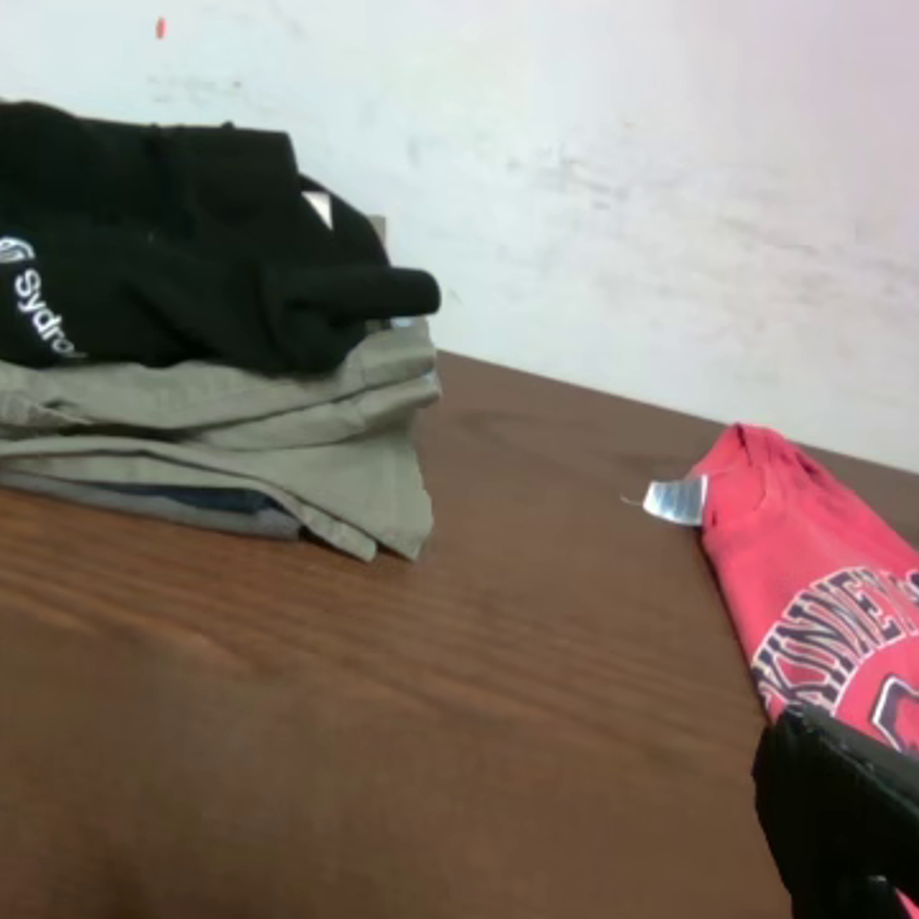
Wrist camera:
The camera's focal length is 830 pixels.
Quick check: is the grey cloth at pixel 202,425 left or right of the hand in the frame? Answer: Left.
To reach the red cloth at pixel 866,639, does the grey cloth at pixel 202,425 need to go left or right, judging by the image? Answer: Right.
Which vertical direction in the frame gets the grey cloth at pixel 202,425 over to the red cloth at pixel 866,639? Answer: Down.
